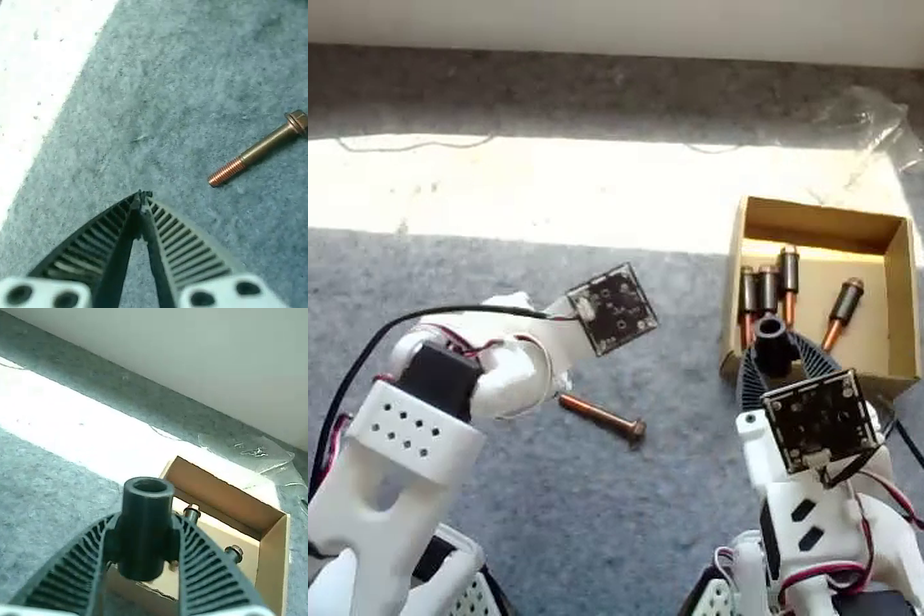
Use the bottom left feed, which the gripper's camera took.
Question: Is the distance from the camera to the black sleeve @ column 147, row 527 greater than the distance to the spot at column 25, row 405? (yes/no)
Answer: No.

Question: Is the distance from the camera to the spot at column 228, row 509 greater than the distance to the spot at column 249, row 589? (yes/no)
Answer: Yes.

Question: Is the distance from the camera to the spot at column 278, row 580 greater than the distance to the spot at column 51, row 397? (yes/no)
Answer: No.

